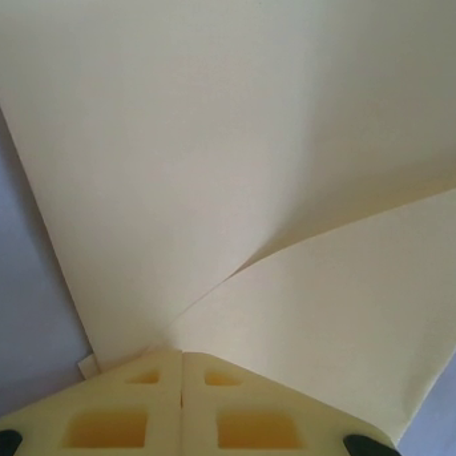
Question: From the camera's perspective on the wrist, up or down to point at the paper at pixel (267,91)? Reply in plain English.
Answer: The answer is up.

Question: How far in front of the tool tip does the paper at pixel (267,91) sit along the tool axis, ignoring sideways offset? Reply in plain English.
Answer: Estimated 30mm.

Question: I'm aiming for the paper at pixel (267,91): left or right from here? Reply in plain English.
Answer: Looks like right.

